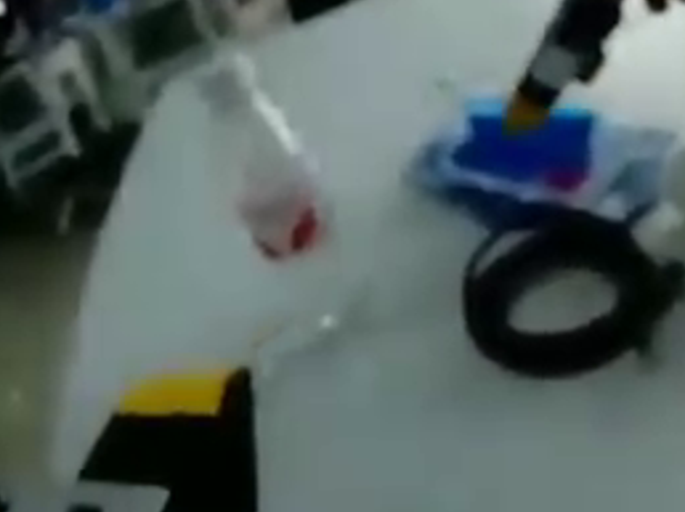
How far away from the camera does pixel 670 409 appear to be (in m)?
0.224

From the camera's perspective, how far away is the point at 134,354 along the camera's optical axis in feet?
1.432

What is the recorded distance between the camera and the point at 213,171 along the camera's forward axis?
645mm

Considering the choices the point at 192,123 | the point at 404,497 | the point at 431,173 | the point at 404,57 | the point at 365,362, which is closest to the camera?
the point at 404,497

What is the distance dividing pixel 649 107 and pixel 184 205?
478 mm

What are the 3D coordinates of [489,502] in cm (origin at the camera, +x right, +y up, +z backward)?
(5.6, -11.4, -23.7)

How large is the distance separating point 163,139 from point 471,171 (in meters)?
0.556

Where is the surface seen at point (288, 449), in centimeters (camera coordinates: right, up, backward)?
(-3.8, -10.8, -31.0)

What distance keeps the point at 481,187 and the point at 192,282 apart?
0.259m

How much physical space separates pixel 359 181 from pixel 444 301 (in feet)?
0.607

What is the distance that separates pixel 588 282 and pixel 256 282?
0.252 metres

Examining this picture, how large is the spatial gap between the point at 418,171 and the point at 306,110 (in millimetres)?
278

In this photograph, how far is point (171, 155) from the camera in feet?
2.443

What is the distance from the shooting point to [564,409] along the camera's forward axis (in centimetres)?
25.4

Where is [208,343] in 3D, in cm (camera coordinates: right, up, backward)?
(-10.3, -6.6, -41.1)

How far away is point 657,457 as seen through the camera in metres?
0.212

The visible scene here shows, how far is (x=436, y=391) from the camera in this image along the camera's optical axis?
29.8 cm

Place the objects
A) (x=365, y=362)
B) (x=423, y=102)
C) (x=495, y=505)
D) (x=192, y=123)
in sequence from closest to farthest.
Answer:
(x=495, y=505)
(x=365, y=362)
(x=423, y=102)
(x=192, y=123)

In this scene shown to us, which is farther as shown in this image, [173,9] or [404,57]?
[173,9]

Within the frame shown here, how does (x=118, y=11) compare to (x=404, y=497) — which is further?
(x=118, y=11)

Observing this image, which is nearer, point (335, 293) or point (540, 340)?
point (540, 340)

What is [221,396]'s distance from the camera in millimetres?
108

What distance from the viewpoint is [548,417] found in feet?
0.838
